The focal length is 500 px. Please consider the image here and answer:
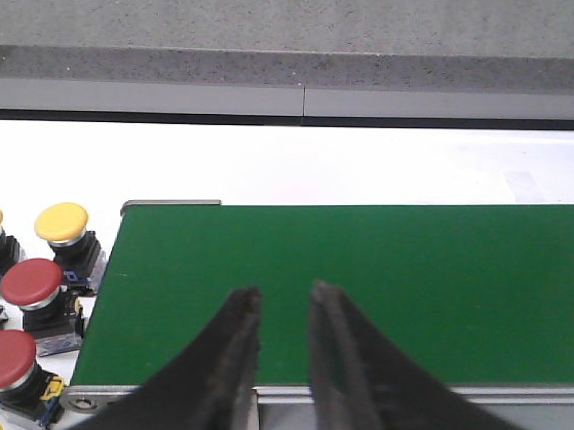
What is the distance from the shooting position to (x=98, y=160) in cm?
54.3

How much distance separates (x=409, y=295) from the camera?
34.4cm

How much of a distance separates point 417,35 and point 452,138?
0.401 ft

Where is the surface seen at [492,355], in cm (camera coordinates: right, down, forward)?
(12.5, 8.6, 31.2)

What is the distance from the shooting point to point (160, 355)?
1.018ft

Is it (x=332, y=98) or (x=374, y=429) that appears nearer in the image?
(x=374, y=429)

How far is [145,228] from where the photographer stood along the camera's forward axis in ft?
1.258

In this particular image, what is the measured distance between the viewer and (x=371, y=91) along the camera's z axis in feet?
1.846

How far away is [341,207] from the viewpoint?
15.79 inches

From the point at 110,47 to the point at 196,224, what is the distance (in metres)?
0.256

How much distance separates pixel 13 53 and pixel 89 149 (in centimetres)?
12.4

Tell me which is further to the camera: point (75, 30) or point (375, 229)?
point (75, 30)

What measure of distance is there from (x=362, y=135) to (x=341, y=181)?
0.281ft

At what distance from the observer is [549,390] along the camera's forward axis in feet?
0.991

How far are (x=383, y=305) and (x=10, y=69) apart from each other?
18.72 inches

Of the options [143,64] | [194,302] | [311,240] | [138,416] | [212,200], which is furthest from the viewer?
[143,64]

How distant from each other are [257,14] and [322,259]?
0.347 metres

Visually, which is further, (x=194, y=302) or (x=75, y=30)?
(x=75, y=30)

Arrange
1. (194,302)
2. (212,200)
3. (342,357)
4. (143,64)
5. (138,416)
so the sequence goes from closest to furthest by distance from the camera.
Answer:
1. (138,416)
2. (342,357)
3. (194,302)
4. (212,200)
5. (143,64)

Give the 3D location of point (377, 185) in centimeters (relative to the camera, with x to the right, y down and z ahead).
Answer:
(9.4, -3.1, 52.3)

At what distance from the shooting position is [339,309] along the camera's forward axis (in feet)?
0.338

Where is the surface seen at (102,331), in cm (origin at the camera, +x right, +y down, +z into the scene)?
(-11.7, 7.4, 32.1)

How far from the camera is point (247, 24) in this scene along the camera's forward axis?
0.564m
